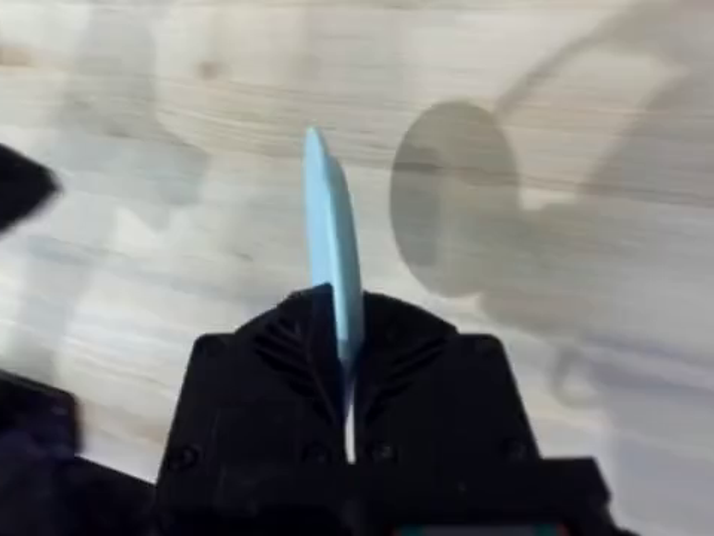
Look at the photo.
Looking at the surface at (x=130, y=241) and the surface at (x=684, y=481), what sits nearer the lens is the surface at (x=684, y=481).
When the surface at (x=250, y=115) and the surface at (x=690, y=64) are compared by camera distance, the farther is the surface at (x=250, y=115).
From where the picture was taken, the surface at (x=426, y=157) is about 33 cm away.
